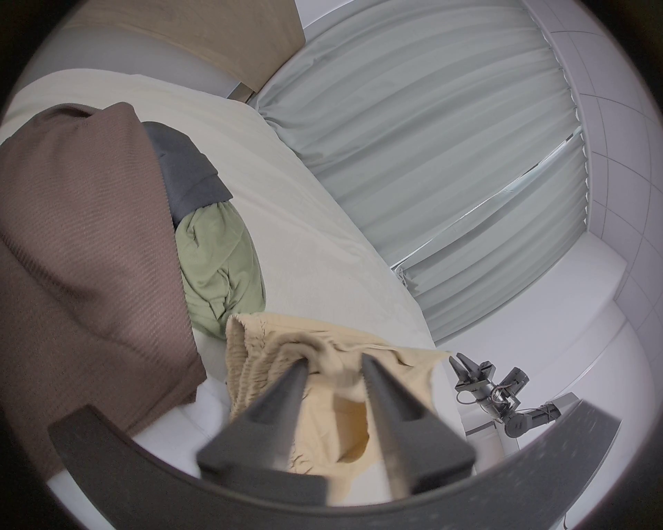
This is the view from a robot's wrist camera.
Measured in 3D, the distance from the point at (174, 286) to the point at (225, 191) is 14.8 cm.
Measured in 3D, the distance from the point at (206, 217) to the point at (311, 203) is 46.7 cm.
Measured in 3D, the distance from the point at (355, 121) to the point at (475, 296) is 183.3 cm.
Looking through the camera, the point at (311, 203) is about 57.6 cm away.
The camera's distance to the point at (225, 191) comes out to 19.4 cm.
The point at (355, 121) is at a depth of 79.2 cm.
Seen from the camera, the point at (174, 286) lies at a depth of 9.6 cm.
